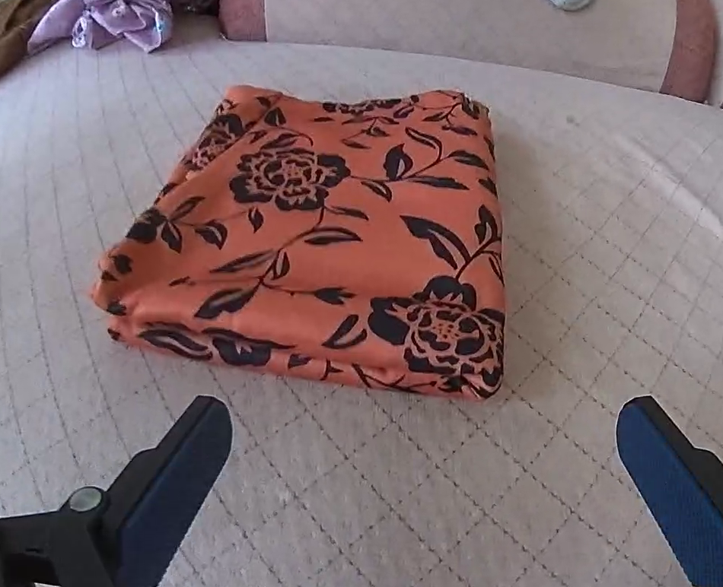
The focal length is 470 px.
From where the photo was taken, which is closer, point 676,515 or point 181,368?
point 676,515

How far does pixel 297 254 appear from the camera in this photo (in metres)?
0.277

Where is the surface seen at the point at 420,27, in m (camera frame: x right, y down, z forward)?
(0.078, -0.387, 0.607)

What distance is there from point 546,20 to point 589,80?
0.109 meters

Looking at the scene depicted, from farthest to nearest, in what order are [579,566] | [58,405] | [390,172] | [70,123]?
[70,123], [390,172], [58,405], [579,566]

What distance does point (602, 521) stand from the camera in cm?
21.2

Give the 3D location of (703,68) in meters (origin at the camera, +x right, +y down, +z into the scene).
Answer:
(0.527, -0.348, 0.530)

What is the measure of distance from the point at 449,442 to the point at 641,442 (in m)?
0.164

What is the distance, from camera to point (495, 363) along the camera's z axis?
0.769ft

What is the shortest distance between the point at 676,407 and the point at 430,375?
0.549ft

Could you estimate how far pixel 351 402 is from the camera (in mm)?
264

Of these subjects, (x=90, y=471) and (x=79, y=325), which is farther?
(x=79, y=325)

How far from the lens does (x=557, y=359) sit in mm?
277

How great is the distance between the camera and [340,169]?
328mm

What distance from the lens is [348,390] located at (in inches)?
10.56

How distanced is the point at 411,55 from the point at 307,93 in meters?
0.187

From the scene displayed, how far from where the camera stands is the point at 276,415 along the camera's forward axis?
0.259m

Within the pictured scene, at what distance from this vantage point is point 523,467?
0.777ft

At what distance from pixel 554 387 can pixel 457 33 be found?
0.550 m

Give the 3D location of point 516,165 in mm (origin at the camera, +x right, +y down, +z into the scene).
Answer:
(142, -119, 409)

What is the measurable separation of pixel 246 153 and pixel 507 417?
0.855 ft

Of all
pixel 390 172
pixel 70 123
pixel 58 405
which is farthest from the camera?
pixel 70 123
